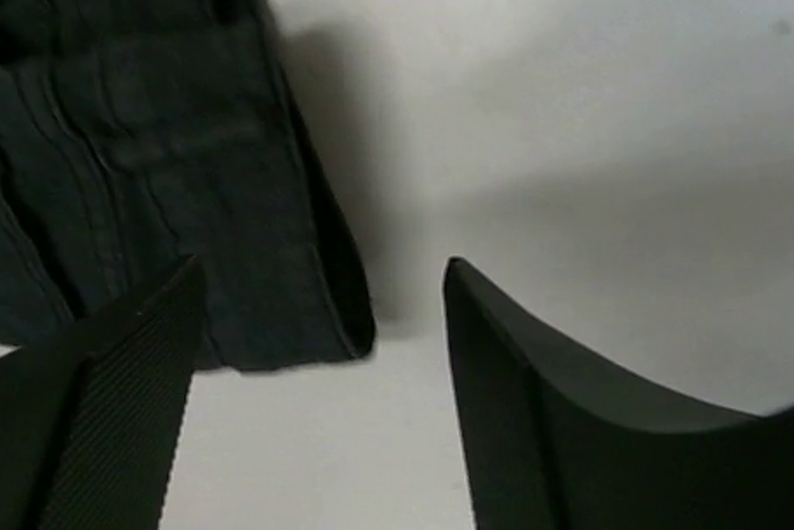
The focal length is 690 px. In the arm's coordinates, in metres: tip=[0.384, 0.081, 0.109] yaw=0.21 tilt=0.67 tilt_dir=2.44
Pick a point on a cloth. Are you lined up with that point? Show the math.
Cloth: at (59, 119)
Spot straight below the gripper: (470, 154)
Offset right in the image ≈ -0.117 m
Offset up in the image ≈ 0.015 m
Image right, in the arm's axes = (cos(yaw), sin(yaw)) = (cos(0.21), sin(0.21)) = (0.978, 0.208)
Image up, in the arm's axes = (-sin(yaw), cos(yaw)) = (-0.208, 0.978)
Move = offset right · image right + offset up · image up = -0.117 · (0.978, 0.208) + 0.015 · (-0.208, 0.978) = (-0.118, -0.010) m
Goal = tip + move = (0.384, 0.081) + (-0.118, -0.010) = (0.266, 0.071) m
Length of the move = √((-0.118)² + (-0.010)²) = 0.118 m
Lined up (within 0.02 m)? 0.118 ≥ 0.02, so no
